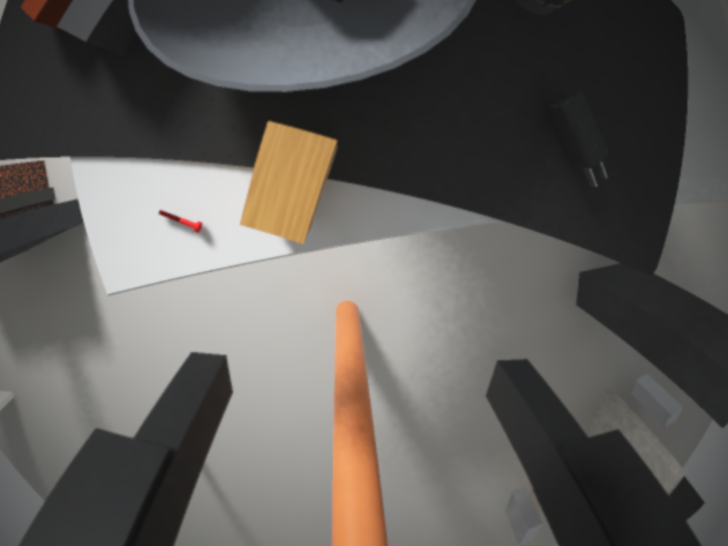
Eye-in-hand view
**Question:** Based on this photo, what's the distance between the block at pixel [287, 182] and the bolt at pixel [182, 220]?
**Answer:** 9.2 centimetres

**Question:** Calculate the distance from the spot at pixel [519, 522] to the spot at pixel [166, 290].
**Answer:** 260.1 centimetres

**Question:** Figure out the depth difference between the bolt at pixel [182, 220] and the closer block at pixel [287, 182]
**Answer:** 4.3 centimetres

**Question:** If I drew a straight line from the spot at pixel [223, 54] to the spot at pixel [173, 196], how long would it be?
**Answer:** 9.5 centimetres

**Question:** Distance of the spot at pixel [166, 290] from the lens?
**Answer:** 114.3 centimetres

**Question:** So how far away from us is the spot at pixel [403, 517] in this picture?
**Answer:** 176.9 centimetres

